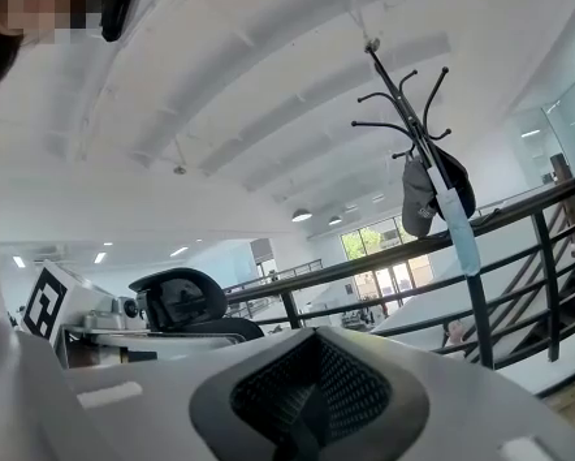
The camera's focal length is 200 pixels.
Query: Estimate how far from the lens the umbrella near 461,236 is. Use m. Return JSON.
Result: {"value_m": 0.42}
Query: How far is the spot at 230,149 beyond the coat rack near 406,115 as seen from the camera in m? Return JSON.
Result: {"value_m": 3.11}
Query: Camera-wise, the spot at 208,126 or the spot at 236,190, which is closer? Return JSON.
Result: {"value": "spot at 208,126"}
